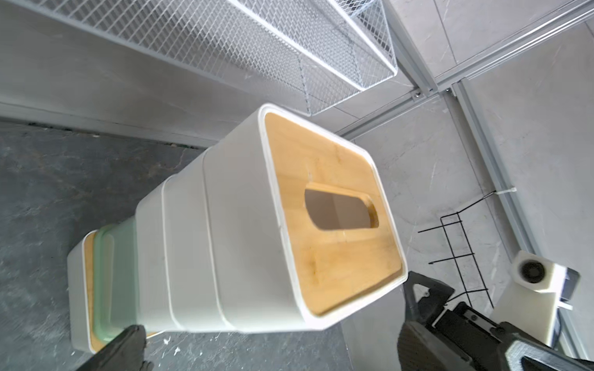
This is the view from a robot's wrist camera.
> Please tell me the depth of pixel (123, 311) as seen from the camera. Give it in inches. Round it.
Approximately 9 inches.
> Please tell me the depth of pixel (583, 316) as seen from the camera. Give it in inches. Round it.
Approximately 22 inches.
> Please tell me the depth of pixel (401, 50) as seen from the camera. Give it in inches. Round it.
Approximately 19 inches.
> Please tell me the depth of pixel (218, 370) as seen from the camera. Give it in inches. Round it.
Approximately 18 inches.
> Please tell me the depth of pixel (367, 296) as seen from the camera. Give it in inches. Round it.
Approximately 7 inches.
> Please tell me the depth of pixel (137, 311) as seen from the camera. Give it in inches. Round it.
Approximately 9 inches.
